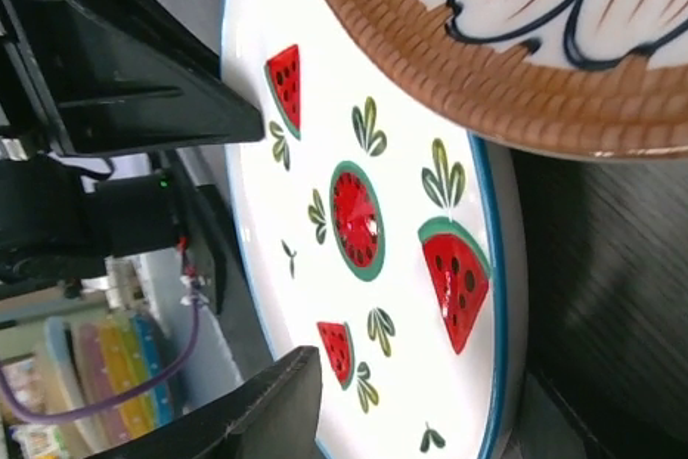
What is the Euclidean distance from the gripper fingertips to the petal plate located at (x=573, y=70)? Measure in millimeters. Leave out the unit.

86

